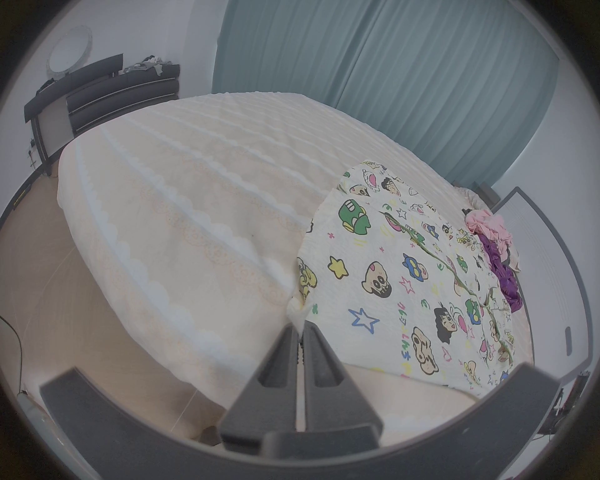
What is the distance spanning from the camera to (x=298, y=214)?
0.194m

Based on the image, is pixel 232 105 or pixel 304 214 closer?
pixel 304 214

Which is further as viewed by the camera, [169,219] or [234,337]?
[169,219]

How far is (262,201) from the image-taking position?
7.37 inches

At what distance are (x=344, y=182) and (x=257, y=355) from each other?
274 millimetres

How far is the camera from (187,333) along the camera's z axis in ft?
0.300

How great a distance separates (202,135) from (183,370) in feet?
1.137

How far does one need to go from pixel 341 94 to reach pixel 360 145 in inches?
44.21

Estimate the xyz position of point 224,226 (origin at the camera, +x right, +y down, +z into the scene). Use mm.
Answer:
(-72, -13, 149)

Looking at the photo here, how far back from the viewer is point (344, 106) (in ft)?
3.771

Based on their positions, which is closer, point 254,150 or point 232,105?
point 254,150

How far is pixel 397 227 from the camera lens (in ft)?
0.696

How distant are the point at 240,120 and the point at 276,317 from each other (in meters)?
0.436

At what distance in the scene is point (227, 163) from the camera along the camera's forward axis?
0.213 metres

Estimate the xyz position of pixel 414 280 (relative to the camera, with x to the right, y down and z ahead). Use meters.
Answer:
(0.137, 0.048, 0.164)

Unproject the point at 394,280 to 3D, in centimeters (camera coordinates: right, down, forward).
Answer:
(10.1, 4.2, 15.3)

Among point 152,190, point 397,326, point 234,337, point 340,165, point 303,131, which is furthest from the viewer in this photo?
point 303,131

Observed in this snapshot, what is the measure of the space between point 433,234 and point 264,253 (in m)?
0.301

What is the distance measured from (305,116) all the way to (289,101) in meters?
0.295

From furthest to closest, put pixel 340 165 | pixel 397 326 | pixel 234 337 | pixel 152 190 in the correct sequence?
pixel 340 165 → pixel 152 190 → pixel 397 326 → pixel 234 337

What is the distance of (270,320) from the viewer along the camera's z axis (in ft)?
0.371

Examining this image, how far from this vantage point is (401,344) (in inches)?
4.37

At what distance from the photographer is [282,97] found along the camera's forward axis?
733 millimetres
